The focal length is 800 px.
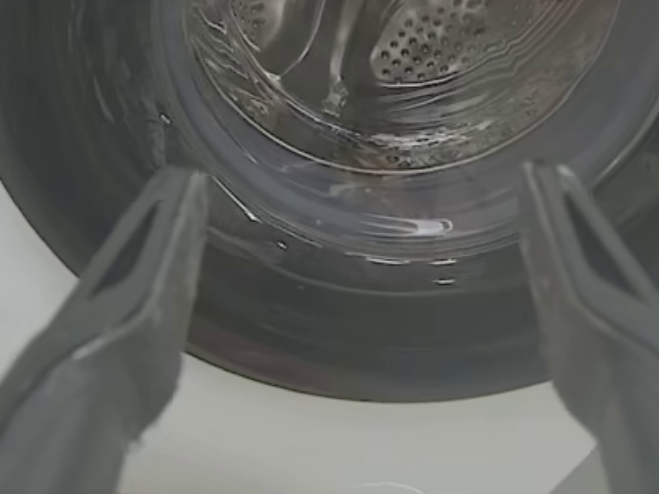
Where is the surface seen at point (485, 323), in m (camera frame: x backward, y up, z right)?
(-0.526, -0.049, 0.101)

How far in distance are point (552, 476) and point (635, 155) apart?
309 millimetres

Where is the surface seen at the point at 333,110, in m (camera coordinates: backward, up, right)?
(-0.531, 0.092, 0.002)

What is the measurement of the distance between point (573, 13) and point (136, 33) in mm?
263

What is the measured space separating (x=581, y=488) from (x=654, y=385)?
102.4 centimetres

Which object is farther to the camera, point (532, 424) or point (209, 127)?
point (532, 424)

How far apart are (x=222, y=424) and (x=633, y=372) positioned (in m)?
0.585

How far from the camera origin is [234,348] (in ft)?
1.750

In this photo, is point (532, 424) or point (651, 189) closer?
point (651, 189)

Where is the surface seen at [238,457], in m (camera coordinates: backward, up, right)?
(-0.651, -0.161, -0.069)

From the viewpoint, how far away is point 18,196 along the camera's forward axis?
472 mm

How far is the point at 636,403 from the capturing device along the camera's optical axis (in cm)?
6.5

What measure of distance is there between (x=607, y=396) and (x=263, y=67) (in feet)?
1.522

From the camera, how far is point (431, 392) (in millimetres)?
545

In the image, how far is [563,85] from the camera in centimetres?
50.5

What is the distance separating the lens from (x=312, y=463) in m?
0.657

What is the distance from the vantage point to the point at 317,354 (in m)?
0.535

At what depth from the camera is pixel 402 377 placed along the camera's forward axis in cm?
54.0

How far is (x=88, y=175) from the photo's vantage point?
47.1 centimetres

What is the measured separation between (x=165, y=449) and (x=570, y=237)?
0.603 meters
